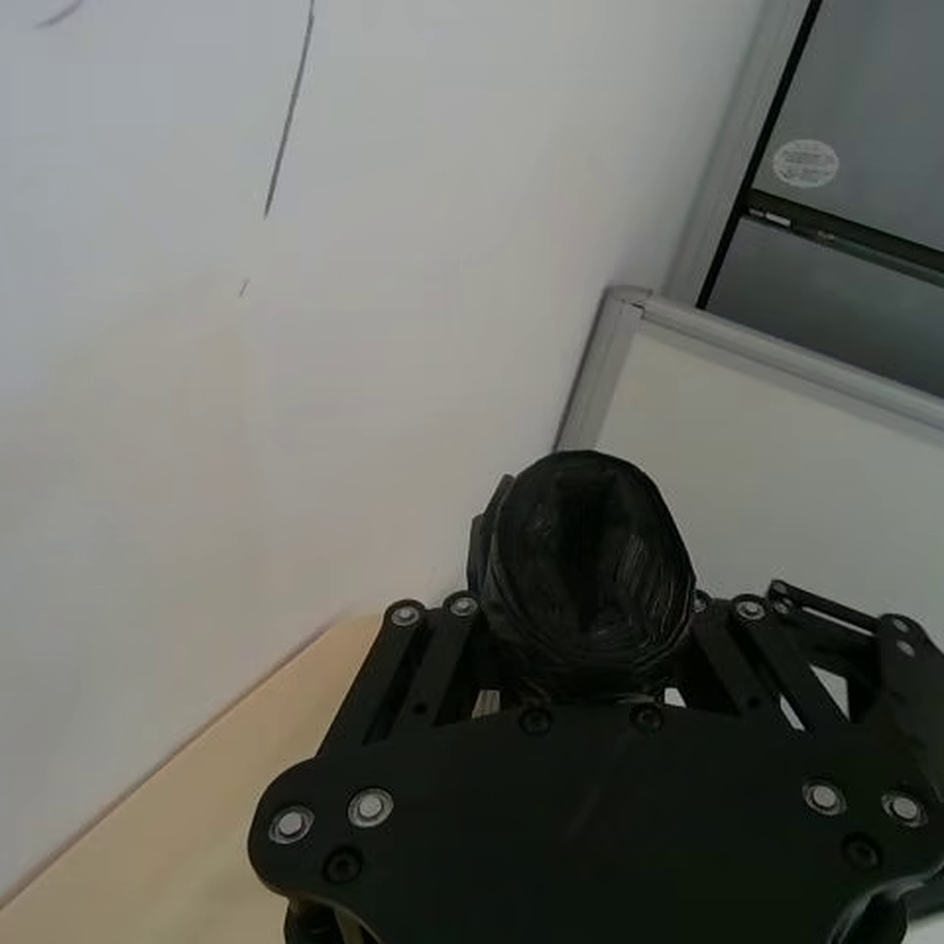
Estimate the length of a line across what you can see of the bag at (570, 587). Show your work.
Real span ~ 4.1 cm
Edge pixels: (490, 626), (680, 535)
Span in the image = sqrt((680 - 490)**2 + (626 - 535)**2) = 211 px
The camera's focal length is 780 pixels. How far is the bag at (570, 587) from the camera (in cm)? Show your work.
Distance from the camera = focal length * real span / span in the image = 780 * 4.1 / 211 = 15.2 cm
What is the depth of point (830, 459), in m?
0.737
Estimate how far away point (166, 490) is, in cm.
25.6
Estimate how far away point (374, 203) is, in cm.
28.8
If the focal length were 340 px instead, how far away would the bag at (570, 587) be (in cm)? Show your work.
Distance from the camera = focal length * real span / span in the image = 340 * 4.1 / 211 = 6.6 cm
